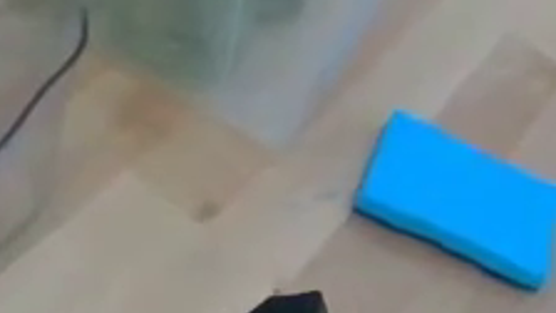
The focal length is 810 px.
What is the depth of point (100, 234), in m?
0.350
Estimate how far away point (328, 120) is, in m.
0.432
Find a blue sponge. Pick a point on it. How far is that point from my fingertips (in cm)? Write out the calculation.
Where the fingertips would meet: pixel (443, 302), depth ~ 11.0 cm
Blue sponge: pixel (443, 192), depth ~ 40.9 cm
Ahead = object depth - fingertip depth = 40.9 - 11.0 = 29.9 cm
Right of the fingertips ~ 2.7 cm
Down from the fingertips ~ -0.4 cm
Distance = sqrt(ahead**2 + right**2 + down**2) = sqrt(29.9**2 + 2.7**2 + (-0.4)**2) = 30.0 cm
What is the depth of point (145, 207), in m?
0.365
